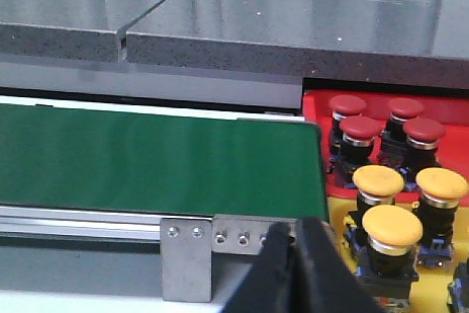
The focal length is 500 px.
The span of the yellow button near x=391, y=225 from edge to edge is 1.4 inches.
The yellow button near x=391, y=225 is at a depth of 12.4 inches.
